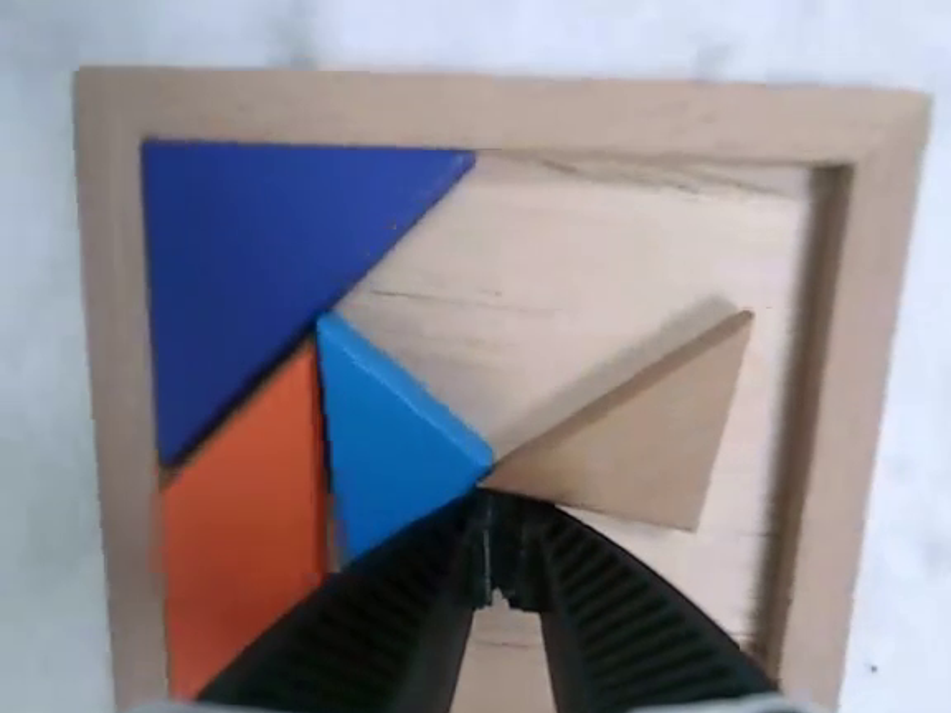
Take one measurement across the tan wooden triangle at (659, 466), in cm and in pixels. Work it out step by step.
Actual size ≈ 2.6 cm
Edges: (612, 391), (696, 524)
Apparent size = √((696 − 612)² + (524 − 391)²) = 157 px
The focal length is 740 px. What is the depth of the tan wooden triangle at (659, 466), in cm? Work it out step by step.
Depth = focal length × actual size / apparent size = 740 × 2.6 / 157 = 12.3 cm
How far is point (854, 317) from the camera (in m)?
0.12
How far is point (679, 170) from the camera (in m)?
0.12
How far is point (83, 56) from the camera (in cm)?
11.0
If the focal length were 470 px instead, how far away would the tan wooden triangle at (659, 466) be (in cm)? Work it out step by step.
Depth = focal length × actual size / apparent size = 470 × 2.6 / 157 = 7.8 cm
